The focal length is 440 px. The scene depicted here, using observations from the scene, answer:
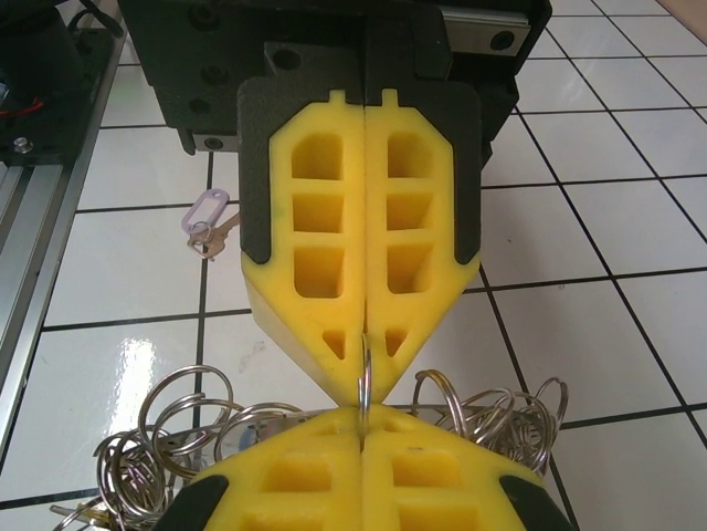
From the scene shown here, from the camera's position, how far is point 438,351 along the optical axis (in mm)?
284

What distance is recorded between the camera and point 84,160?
36.1 centimetres

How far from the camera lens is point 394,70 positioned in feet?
0.305

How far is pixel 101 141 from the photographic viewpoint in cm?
37.4

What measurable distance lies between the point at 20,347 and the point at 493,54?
0.994 ft

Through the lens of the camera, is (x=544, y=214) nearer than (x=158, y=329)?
No

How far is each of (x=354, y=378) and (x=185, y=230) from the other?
27.2cm

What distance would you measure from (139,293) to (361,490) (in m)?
0.274

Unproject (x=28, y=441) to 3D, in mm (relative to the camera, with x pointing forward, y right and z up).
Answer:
(237, -178, -94)

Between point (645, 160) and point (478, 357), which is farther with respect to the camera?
point (645, 160)

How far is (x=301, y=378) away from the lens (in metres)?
0.267

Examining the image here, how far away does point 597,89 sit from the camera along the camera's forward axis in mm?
475

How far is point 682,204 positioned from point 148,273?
44.2 cm

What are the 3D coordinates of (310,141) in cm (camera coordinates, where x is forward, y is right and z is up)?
(9.0, -0.9, 2.7)

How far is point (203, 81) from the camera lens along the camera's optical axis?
0.359ft

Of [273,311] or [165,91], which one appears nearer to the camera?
[273,311]

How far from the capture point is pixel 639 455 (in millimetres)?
255
